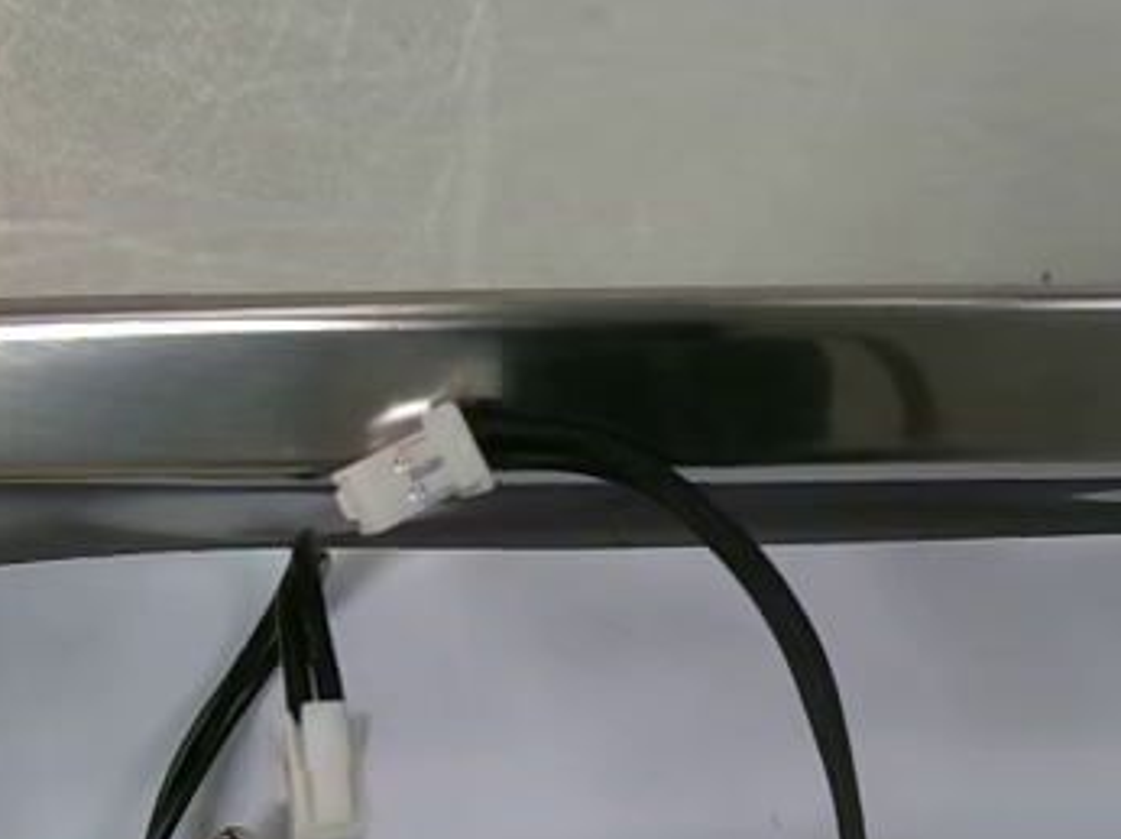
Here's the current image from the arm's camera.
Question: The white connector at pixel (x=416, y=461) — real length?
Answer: 10 mm

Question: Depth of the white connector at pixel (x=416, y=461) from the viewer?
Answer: 86 mm

